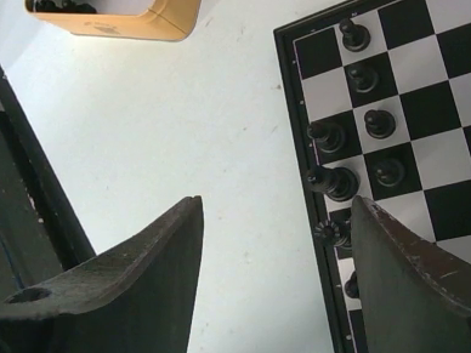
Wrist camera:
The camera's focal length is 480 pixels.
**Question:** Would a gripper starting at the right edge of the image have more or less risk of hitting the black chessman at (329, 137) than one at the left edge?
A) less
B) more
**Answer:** B

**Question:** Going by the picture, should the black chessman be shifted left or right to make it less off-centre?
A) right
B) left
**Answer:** B

